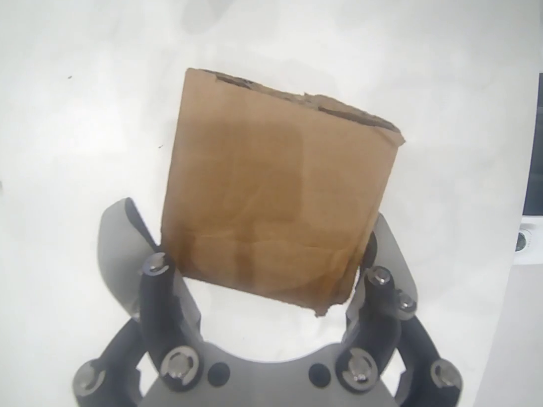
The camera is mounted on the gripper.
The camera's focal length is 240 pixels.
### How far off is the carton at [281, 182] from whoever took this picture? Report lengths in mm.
88mm.

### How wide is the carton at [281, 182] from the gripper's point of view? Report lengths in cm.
8.1cm.

